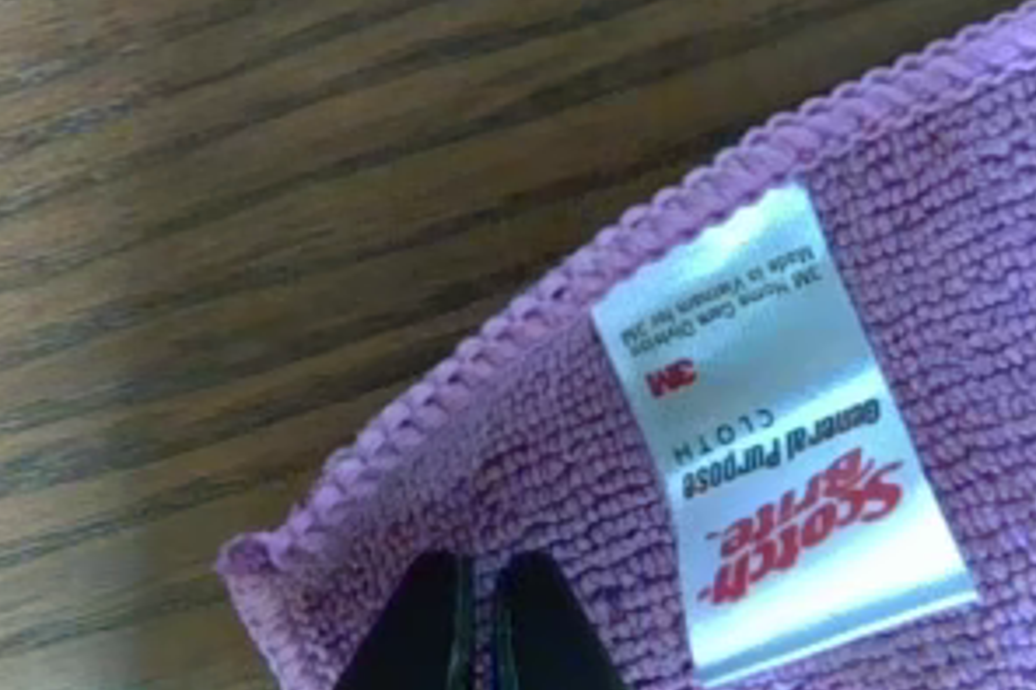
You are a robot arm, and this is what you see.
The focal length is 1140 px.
Question: Compared with the left side of the image, does the right side show more or less of the small white tag at pixel (824, 558)?
Answer: More.

Question: If the photo were rotated 360 degrees, which side would the small white tag at pixel (824, 558) end up on, right or left?
Answer: Right.

